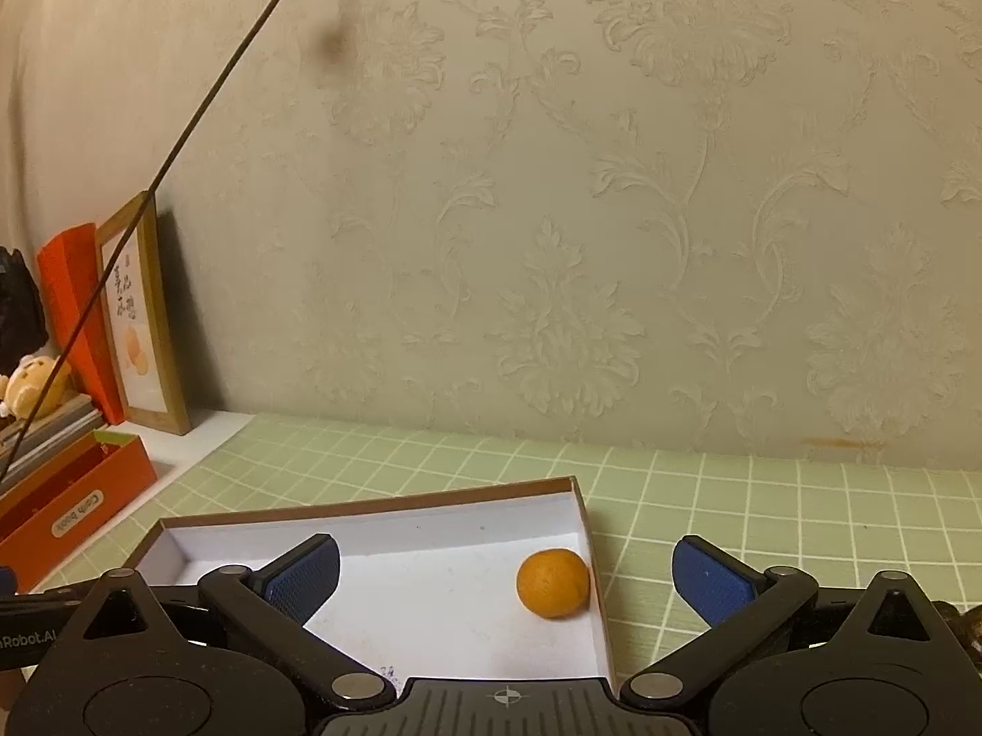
Prompt: Does the orange measure less than 2 in from side to side? Reply YES or NO.
Response: YES

